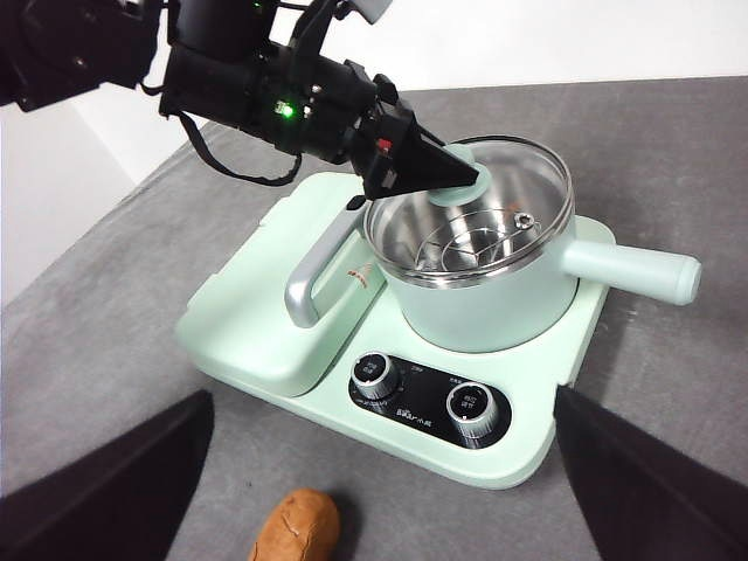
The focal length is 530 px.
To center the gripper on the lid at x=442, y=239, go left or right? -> right
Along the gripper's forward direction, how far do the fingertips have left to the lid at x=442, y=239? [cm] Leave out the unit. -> 27.8
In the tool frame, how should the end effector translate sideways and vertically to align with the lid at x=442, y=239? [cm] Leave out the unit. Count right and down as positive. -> [4.4, 4.4]
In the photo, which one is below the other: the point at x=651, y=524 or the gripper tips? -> the point at x=651, y=524
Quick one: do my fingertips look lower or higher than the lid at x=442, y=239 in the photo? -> lower
